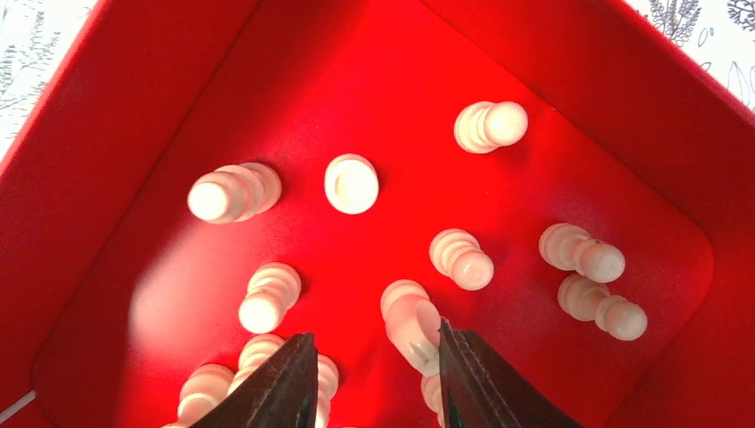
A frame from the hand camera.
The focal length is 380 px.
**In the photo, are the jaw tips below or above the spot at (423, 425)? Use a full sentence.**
The jaw tips appear above the spot at (423, 425) in the photo.

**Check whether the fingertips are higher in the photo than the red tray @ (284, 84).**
No.

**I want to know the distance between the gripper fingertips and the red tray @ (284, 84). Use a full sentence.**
The Euclidean distance from the gripper fingertips to the red tray is 8.4 centimetres.

